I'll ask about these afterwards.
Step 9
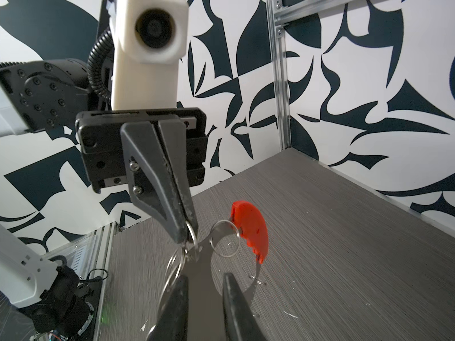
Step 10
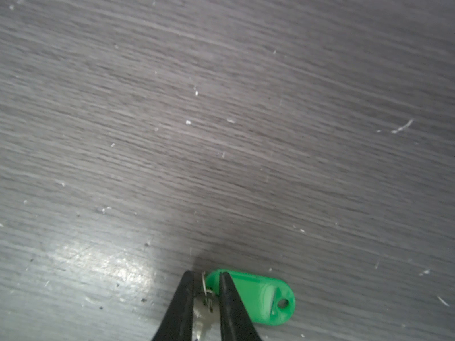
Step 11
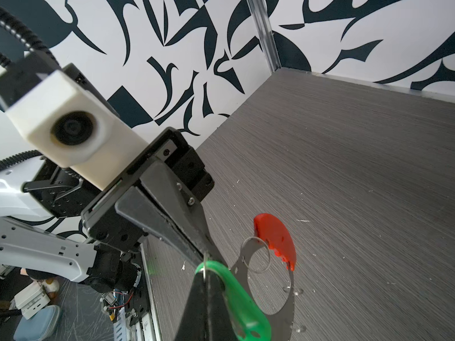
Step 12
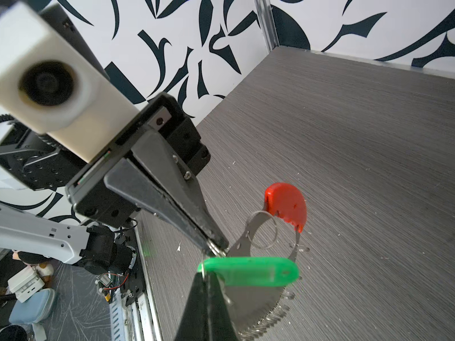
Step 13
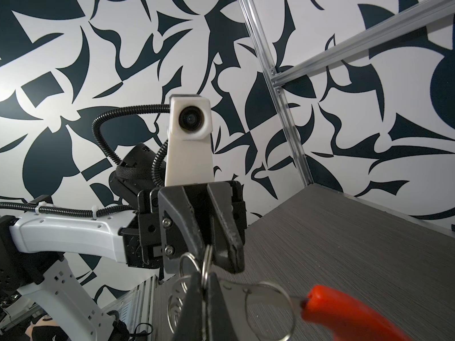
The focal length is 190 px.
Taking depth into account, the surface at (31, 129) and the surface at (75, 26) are 316 mm apart.
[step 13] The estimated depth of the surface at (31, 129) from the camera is 519 mm.
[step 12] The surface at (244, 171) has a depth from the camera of 482 mm.
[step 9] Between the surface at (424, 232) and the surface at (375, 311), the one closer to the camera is the surface at (375, 311).
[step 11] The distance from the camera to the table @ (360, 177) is 394 mm.
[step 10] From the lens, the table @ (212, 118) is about 97 mm away.
